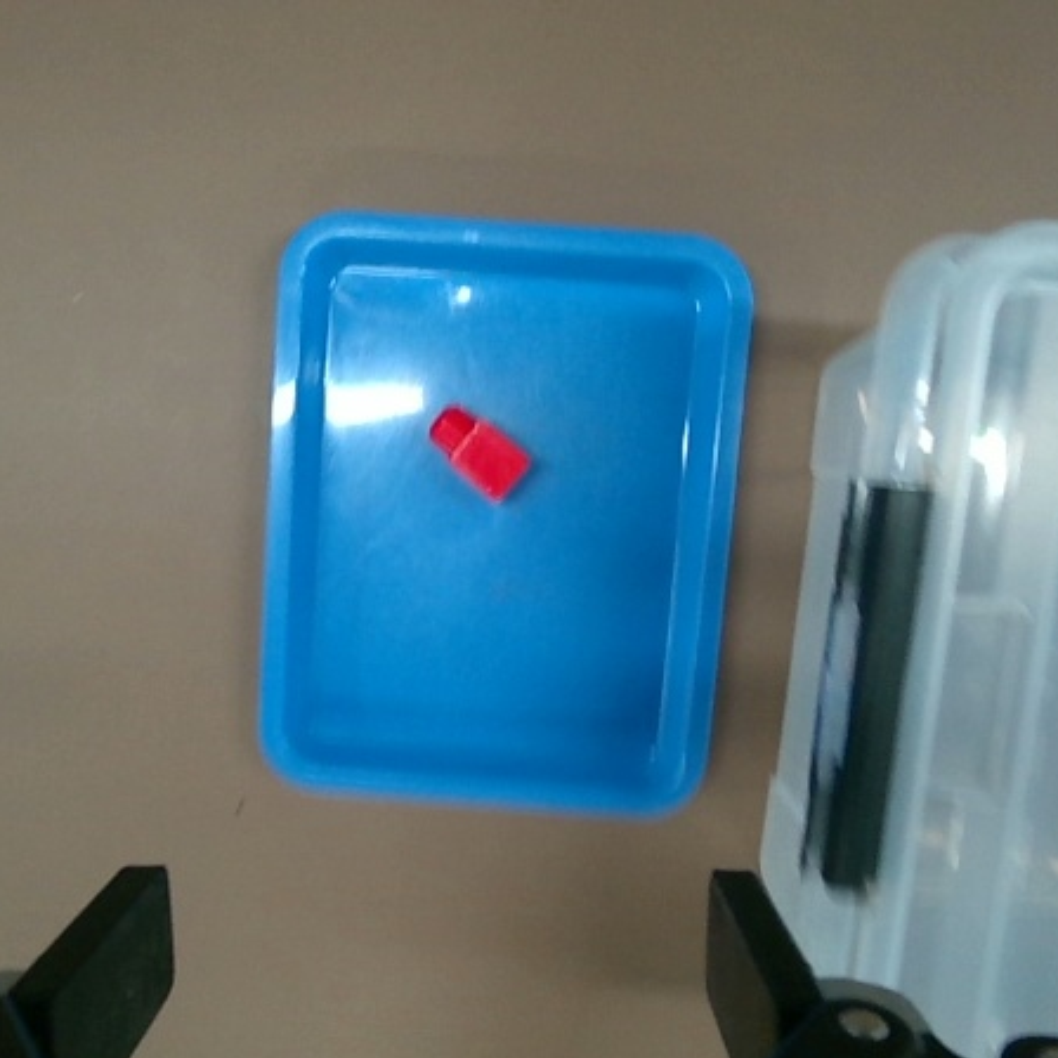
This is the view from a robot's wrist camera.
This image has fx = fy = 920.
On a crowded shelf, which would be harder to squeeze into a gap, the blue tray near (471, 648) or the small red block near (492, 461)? the blue tray
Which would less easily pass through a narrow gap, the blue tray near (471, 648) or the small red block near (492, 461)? the blue tray
